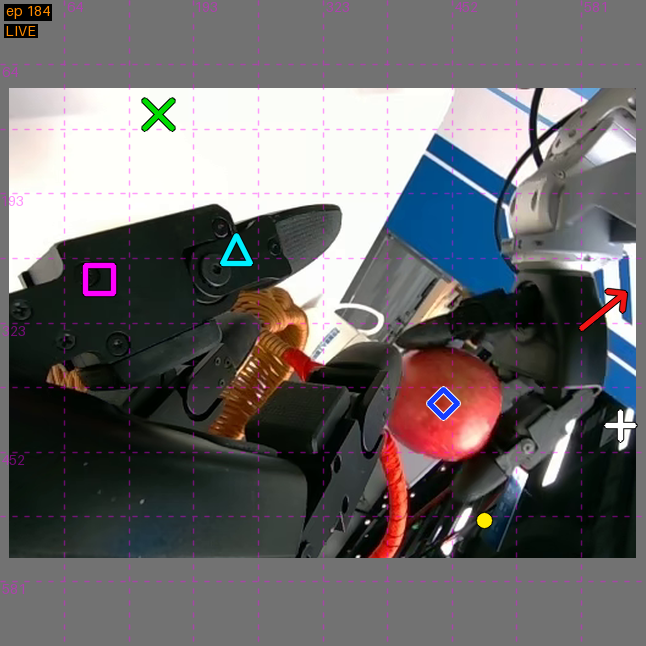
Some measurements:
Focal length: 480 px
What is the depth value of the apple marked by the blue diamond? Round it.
about 31cm
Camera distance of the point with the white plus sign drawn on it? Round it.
about 402cm
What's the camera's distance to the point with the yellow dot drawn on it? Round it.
about 443cm
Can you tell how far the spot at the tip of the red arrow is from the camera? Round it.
about 102cm
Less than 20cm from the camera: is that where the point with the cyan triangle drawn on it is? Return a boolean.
true
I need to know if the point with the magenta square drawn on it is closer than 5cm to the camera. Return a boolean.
false
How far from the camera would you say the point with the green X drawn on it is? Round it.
about 24cm
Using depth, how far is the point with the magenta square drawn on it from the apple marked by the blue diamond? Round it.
about 27cm
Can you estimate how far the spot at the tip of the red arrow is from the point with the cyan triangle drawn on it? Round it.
about 114cm
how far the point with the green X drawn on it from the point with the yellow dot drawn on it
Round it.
about 488cm
